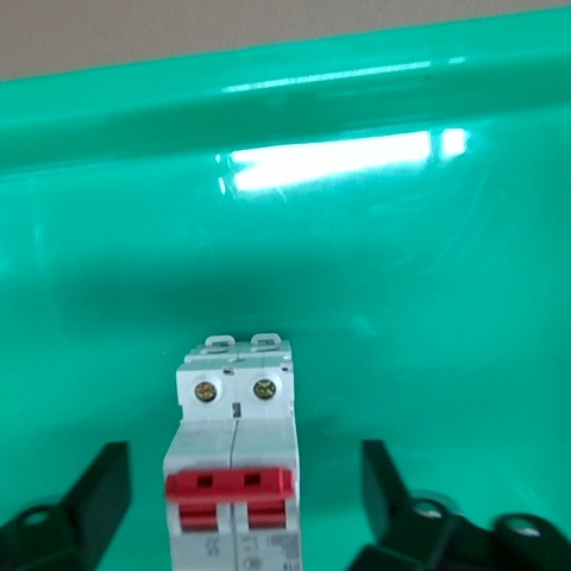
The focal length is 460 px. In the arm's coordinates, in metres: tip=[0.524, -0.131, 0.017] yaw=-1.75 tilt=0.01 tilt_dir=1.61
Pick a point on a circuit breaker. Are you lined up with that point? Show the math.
Circuit breaker: at (231, 460)
Where the gripper would land: (244, 454)
Offset right in the image ≈ 0.000 m
Offset up in the image ≈ 0.018 m
Image right, in the arm's axes = (cos(yaw), sin(yaw)) = (cos(-1.75), sin(-1.75)) = (-0.178, -0.984)
Image up, in the arm's axes = (-sin(yaw), cos(yaw)) = (0.984, -0.178)
Move = offset right × image right + offset up × image up = 0.000 × (-0.178, -0.984) + 0.018 × (0.984, -0.178) = (0.018, -0.003) m
Goal = tip + move = (0.524, -0.131) + (0.018, -0.003) = (0.542, -0.134) m
Length of the move = √(0.018² + (-0.003)²) = 0.018 m
Lined up (within 0.02 m)? 0.018 < 0.02, so yes
